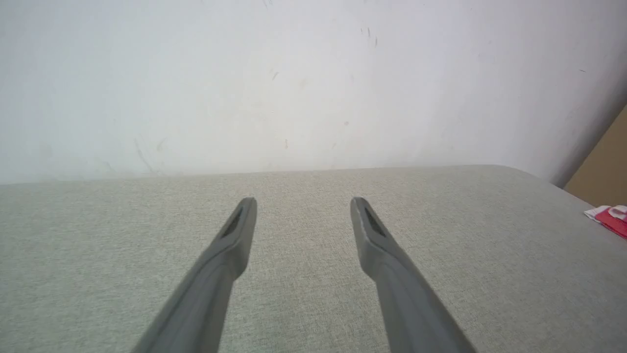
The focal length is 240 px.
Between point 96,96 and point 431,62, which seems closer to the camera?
point 96,96

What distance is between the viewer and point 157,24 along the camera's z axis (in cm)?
34.1

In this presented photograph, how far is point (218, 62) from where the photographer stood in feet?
1.270

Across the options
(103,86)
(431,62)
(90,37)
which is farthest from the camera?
(431,62)

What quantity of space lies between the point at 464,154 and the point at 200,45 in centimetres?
67.5

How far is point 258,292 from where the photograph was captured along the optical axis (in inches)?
7.04

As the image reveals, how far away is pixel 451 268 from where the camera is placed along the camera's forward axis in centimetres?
21.8

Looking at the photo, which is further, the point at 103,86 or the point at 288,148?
the point at 288,148

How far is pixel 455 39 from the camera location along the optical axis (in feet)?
1.559

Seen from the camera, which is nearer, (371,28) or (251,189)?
(251,189)

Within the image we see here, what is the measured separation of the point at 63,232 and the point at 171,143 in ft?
0.805

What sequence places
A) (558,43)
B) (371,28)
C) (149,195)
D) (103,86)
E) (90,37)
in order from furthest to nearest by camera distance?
(558,43) → (371,28) → (103,86) → (90,37) → (149,195)

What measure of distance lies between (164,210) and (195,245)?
73 mm

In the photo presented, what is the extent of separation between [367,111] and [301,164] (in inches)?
7.08

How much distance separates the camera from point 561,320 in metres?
0.183

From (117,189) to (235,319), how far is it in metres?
0.240

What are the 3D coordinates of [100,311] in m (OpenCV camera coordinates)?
(-0.140, 0.094, 0.154)

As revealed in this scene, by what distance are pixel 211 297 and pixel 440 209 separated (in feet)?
1.031

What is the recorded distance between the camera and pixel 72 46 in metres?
0.325

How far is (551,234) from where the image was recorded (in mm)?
289

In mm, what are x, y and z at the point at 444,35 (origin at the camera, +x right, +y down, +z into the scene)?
(259, -263, 464)

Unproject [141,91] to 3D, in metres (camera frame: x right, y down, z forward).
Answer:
(-0.270, -0.125, 0.379)

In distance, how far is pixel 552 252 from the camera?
0.258 meters
